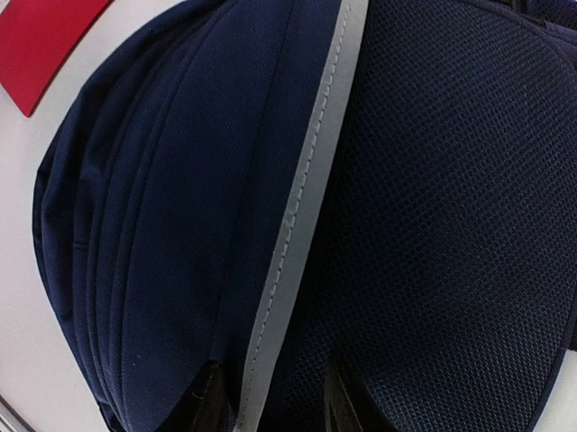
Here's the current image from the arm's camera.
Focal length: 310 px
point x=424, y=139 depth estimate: 0.082 meters
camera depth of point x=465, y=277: 0.080 meters
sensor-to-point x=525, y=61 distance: 0.076 meters
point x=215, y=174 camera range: 0.094 meters
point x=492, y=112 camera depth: 0.079 meters
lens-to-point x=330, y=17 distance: 0.082 meters
